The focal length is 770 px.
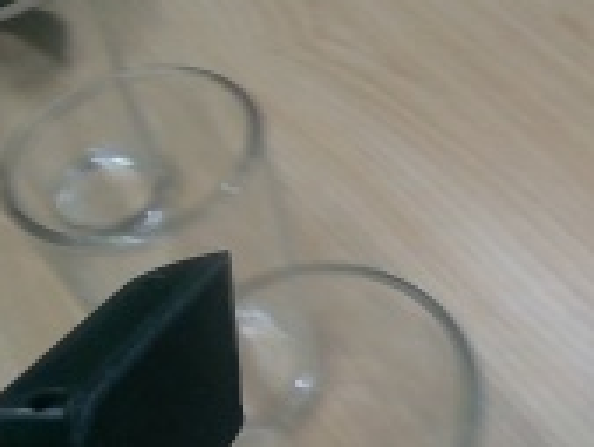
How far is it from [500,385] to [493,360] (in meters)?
0.010

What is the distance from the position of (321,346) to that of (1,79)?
145 mm

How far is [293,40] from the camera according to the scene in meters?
0.411

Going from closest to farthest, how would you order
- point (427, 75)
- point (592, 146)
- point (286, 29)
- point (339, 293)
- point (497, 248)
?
point (339, 293)
point (497, 248)
point (592, 146)
point (427, 75)
point (286, 29)

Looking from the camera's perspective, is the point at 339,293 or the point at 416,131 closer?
the point at 339,293

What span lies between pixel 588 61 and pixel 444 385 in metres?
0.256

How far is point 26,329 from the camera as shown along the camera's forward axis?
31.3 cm

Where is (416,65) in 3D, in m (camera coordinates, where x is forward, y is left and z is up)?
(0.378, -0.060, 0.078)

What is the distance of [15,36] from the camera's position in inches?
10.15

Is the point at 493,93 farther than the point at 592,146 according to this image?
Yes

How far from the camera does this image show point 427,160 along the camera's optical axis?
1.092ft

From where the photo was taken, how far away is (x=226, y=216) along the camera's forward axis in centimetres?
18.6

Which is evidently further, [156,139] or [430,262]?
[430,262]

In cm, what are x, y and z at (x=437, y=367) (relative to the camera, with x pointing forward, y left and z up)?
(15.7, -2.9, -3.0)

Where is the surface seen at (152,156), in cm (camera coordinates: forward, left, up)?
(23.1, 3.9, 1.9)

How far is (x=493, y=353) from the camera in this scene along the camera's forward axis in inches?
10.28

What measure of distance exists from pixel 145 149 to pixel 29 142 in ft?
0.101

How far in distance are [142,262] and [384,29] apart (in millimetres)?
258

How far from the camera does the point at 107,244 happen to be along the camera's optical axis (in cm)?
18.1

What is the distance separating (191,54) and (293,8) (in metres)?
0.061

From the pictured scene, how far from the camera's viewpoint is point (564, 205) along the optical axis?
300mm

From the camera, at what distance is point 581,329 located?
260 mm

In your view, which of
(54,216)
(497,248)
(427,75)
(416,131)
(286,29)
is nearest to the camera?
(54,216)
